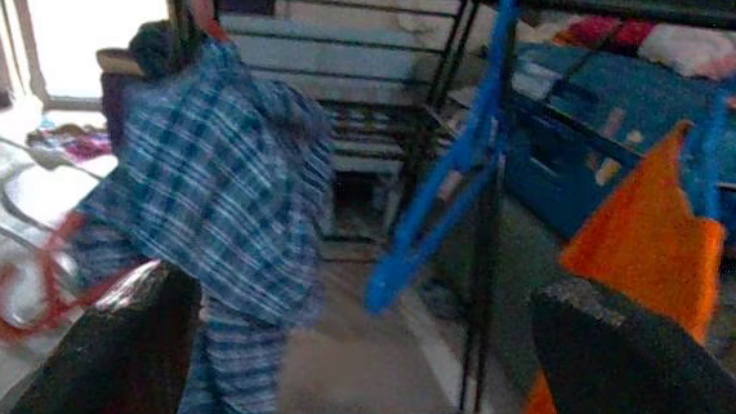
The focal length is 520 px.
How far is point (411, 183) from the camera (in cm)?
137.3
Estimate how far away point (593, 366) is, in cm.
8.3
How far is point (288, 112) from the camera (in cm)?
37.8
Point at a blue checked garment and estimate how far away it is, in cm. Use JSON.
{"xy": [218, 188], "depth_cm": 34.8}
